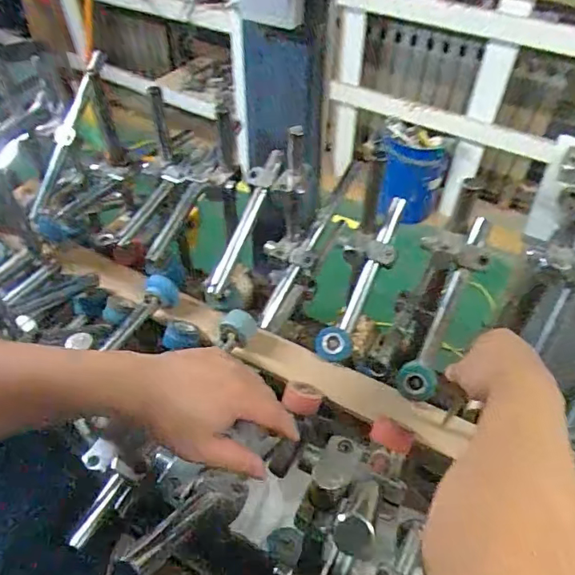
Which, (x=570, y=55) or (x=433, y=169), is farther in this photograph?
(x=433, y=169)

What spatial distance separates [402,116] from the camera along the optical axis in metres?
2.227

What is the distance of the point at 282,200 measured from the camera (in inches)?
31.83

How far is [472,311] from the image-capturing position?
0.737m

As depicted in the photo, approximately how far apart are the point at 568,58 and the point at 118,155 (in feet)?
5.700

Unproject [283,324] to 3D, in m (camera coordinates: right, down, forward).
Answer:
(-0.007, 0.071, 0.952)

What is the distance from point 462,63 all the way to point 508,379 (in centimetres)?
199.7

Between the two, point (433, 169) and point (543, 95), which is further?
point (433, 169)

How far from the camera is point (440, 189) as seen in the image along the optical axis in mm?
2442

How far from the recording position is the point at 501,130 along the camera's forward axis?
211.0 centimetres

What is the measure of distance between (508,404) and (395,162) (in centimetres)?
203.9

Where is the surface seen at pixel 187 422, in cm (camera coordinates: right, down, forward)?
(-7.9, 10.6, 39.5)

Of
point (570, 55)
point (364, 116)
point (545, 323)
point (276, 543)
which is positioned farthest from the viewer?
point (364, 116)

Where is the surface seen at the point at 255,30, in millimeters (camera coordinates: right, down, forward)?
(-49, -395, 771)

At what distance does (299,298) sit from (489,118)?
161.3cm

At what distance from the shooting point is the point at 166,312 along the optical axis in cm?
78.5

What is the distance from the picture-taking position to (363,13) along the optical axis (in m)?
2.146

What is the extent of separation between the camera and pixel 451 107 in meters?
2.238

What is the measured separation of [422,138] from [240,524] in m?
1.873

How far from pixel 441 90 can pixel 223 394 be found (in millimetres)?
2190

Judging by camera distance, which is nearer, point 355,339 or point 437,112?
point 355,339

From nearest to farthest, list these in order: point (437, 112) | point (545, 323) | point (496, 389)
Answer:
point (496, 389) < point (545, 323) < point (437, 112)

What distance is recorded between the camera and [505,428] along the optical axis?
1.263ft
